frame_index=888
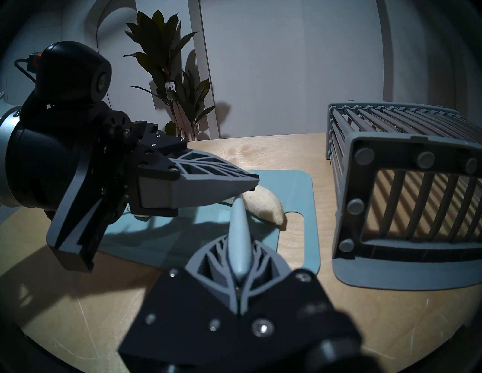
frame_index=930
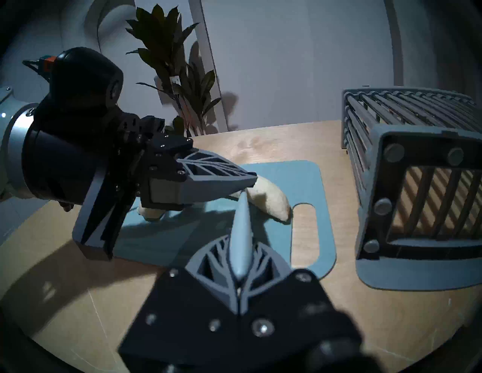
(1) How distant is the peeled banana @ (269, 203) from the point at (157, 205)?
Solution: 9 cm.
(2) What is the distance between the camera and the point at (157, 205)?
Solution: 14 cm.
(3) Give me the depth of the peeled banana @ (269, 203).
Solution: 16 cm.
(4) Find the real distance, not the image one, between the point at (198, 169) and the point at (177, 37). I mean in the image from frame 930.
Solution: 156 cm.
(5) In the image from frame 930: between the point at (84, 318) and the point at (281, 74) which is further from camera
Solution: The point at (281, 74).
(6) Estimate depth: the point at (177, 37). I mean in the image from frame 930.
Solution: 118 cm.
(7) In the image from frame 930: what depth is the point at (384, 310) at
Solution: 8 cm.
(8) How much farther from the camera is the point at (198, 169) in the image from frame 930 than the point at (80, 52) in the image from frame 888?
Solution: 7 cm.
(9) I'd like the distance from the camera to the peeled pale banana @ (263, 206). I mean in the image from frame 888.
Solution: 17 cm.
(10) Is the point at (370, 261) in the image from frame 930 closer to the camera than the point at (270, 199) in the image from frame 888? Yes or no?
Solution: Yes.
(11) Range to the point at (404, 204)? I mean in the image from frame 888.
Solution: 16 cm.
